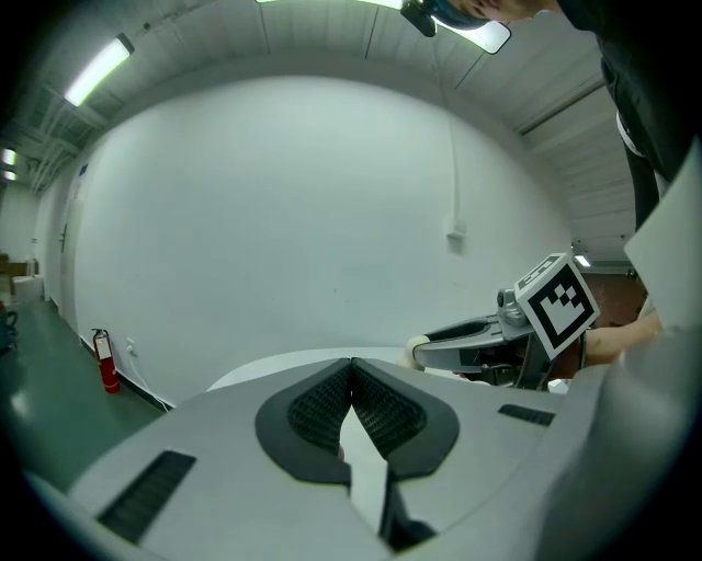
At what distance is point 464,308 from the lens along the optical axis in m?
0.757

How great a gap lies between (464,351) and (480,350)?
1.6 cm

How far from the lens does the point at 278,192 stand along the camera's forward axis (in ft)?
2.061

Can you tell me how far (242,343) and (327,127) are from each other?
3.553 ft

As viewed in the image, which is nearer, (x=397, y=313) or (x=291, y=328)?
(x=291, y=328)

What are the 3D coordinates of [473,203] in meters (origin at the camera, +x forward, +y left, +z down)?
(0.754, -0.676, -0.409)

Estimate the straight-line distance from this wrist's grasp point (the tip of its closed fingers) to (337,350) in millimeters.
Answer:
546

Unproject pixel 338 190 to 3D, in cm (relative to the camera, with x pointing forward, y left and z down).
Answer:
(66.1, 5.5, -37.2)

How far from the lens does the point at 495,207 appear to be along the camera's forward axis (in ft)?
2.559

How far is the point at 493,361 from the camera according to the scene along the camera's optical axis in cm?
12.3

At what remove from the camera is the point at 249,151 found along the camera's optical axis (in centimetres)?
60.1

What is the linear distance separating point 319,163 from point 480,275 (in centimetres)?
98.7

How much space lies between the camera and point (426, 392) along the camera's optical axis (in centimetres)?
6.2

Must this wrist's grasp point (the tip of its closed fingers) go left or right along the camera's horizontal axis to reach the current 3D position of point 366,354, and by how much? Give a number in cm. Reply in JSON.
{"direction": "right", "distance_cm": 5.2}

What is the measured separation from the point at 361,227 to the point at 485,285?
2.472 feet

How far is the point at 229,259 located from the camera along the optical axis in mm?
608

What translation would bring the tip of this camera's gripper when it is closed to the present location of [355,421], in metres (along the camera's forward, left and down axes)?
(0.165, -0.001, 0.243)

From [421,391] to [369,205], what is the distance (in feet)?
2.347

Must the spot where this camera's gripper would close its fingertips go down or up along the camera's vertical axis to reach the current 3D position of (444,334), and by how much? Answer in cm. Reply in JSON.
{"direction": "down", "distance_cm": 2.8}

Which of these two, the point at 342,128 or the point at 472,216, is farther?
the point at 472,216

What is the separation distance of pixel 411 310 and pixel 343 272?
0.352 metres

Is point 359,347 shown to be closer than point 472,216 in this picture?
Yes

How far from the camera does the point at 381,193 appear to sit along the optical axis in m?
0.684

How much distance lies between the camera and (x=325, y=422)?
7.3 cm

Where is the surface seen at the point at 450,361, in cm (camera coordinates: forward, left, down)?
(14.6, -10.2, 8.8)
